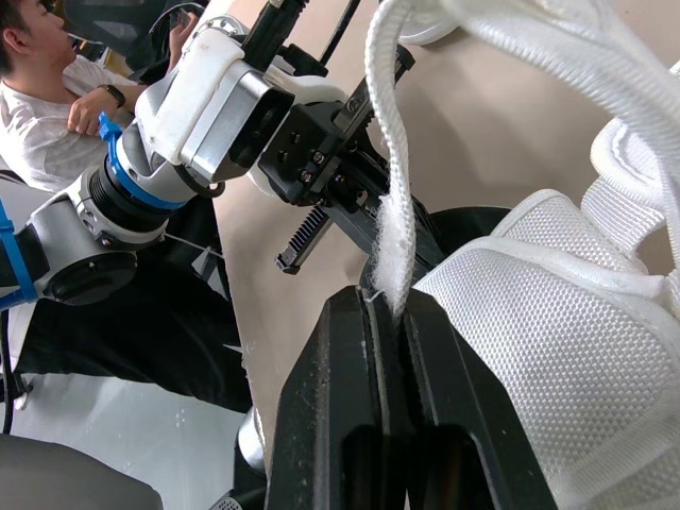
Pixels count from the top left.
1. I'd like the distance from the camera to the spot at (649, 113).
(A) 7 centimetres
(B) 5 centimetres
(A) 7 centimetres
2. distance from camera to the spot at (41, 352)?
(A) 36 centimetres
(B) 76 centimetres
(B) 76 centimetres
3. Is the spot at (579, 19) less than 20 centimetres from the camera?
(A) No
(B) Yes
(B) Yes
4. What's the distance to the spot at (578, 303) from the camera position?
(A) 7 centimetres
(B) 4 centimetres
(C) 3 centimetres
(D) 11 centimetres
(D) 11 centimetres
5. Can you tell if the spot at (227, 70) is closer to the camera than the spot at (655, 357)?
(A) Yes
(B) No
(B) No
6. Find the real distance, not the image one, between the spot at (578, 303) and the spot at (579, 19).
(A) 13 centimetres
(B) 10 centimetres
(C) 19 centimetres
(D) 7 centimetres
(D) 7 centimetres
7. Camera-to-spot at (353, 300) range?
(A) 8 centimetres
(B) 3 centimetres
(C) 2 centimetres
(D) 5 centimetres
(A) 8 centimetres
